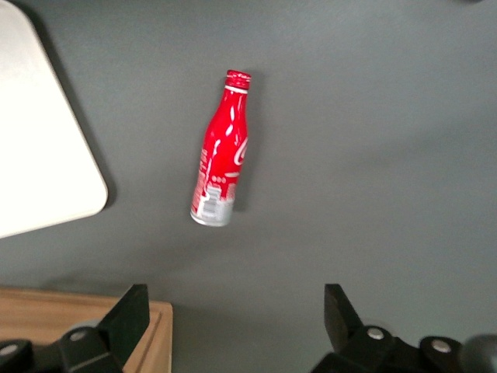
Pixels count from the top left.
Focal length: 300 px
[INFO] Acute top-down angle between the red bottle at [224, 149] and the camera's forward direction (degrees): 13°
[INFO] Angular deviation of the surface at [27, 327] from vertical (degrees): 1°
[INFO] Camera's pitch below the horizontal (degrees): 70°
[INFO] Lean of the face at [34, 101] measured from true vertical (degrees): 89°
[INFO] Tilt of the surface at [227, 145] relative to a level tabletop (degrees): 8°
